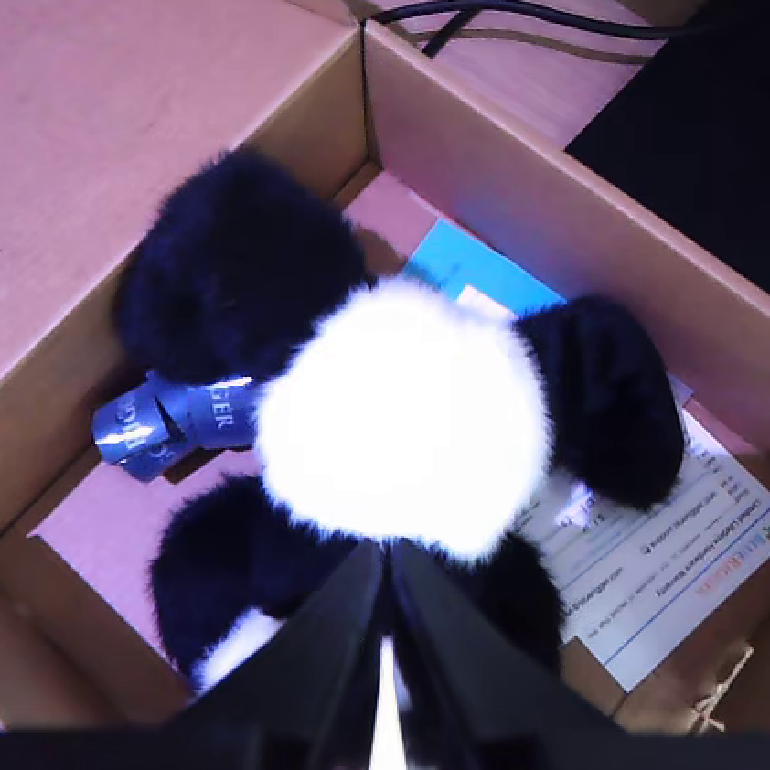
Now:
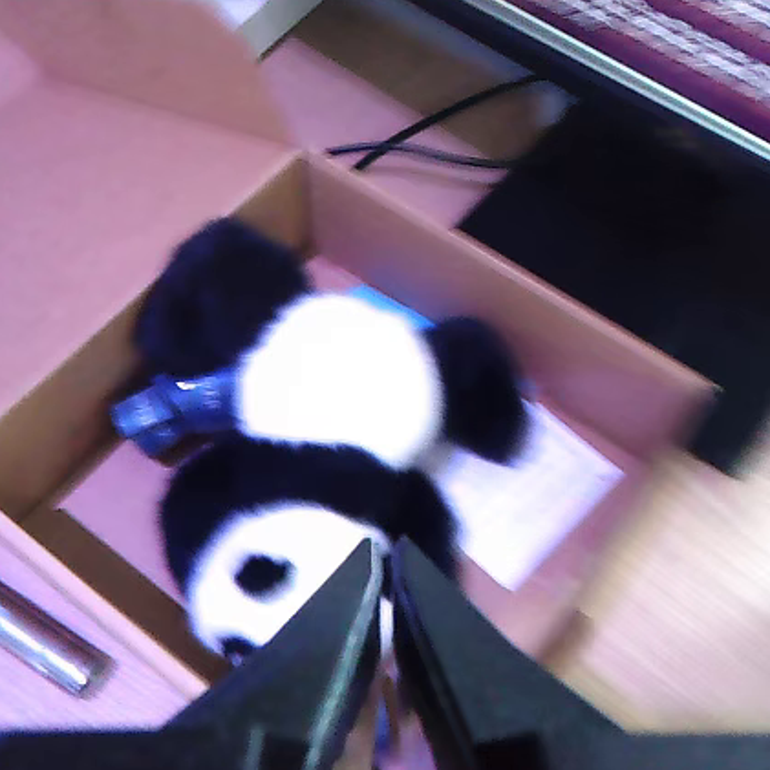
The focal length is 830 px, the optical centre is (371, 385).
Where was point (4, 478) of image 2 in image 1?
out of view
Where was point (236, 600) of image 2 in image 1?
hidden
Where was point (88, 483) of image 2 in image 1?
[71, 504]
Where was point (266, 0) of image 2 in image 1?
out of view
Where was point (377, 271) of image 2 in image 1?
[466, 209]
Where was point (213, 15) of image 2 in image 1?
out of view
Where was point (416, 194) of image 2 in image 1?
[528, 76]
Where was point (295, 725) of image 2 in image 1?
on the gripper
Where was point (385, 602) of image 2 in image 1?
moved
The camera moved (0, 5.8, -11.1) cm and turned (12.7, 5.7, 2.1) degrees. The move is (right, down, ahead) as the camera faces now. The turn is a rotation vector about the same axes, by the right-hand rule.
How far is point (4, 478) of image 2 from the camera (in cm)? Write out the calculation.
Match in image 1: out of view, so can't triangulate
Estimated depth ≈ 32.4 cm
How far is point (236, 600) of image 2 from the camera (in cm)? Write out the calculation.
Match in image 1: hidden, so can't triangulate
Estimated depth ≈ 28.3 cm
